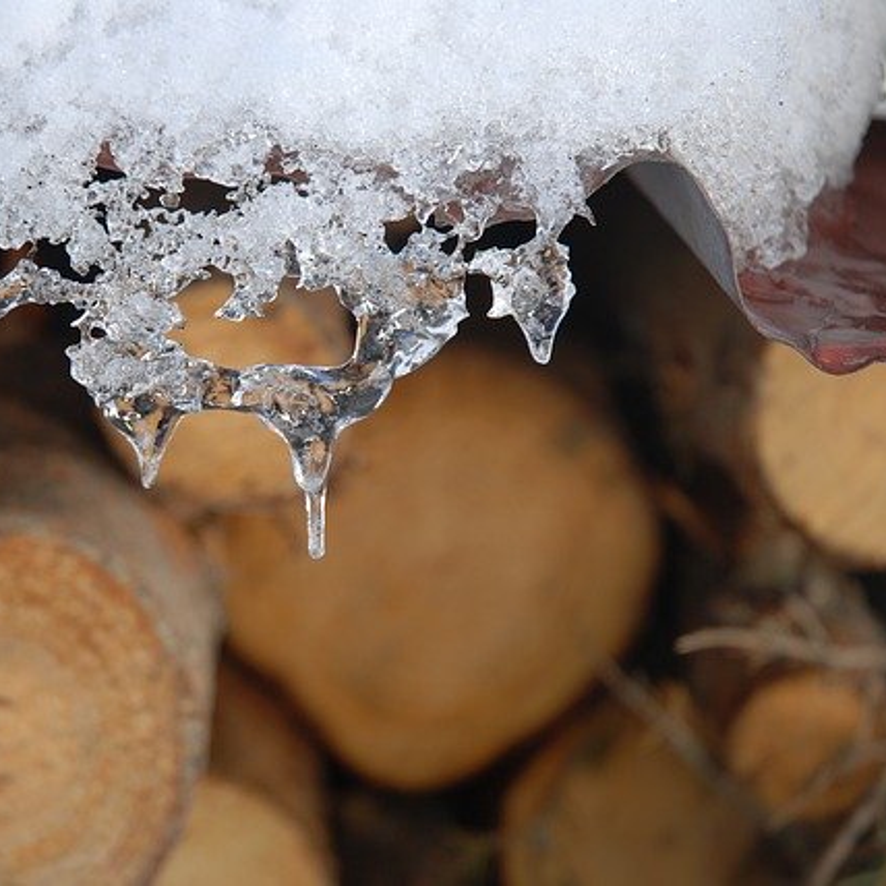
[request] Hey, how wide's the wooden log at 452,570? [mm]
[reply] 190 mm
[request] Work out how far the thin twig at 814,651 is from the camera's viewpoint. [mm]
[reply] 921 mm
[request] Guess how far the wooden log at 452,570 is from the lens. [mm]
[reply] 961 mm
